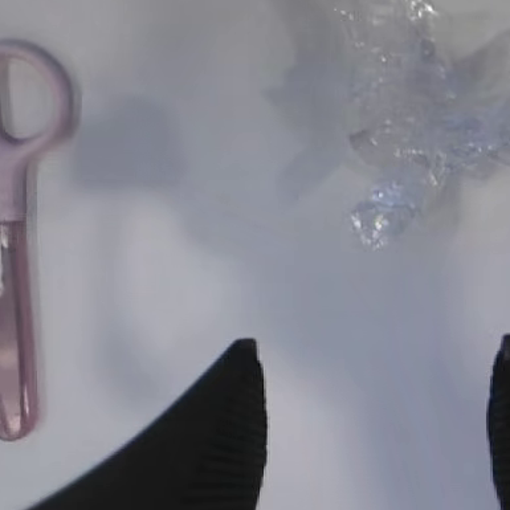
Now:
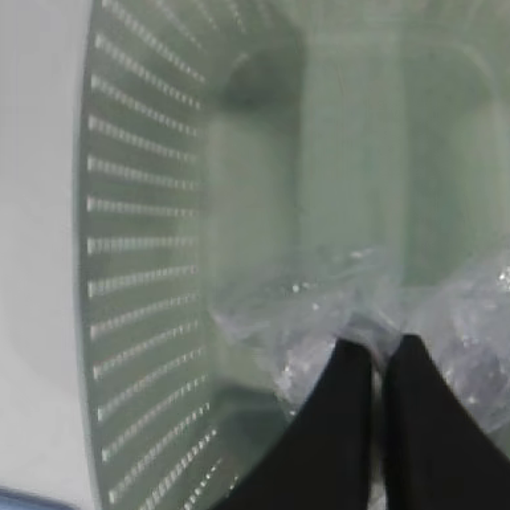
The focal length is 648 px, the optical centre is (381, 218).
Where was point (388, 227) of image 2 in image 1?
out of view
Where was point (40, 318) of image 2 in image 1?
out of view
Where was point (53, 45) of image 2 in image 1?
out of view
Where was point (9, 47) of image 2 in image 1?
out of view
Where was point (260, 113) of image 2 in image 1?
out of view
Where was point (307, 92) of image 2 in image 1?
out of view
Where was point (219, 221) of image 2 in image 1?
out of view
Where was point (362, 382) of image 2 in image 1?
on the gripper
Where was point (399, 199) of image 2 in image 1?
out of view
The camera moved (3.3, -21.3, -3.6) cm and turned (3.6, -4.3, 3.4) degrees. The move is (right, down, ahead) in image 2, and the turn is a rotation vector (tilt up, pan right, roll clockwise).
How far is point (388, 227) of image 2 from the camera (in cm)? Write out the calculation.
In image 1: out of view, so can't triangulate
Estimated depth ≈ 26.7 cm
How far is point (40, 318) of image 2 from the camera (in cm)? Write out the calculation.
In image 1: out of view, so can't triangulate
Estimated depth ≈ 25.8 cm
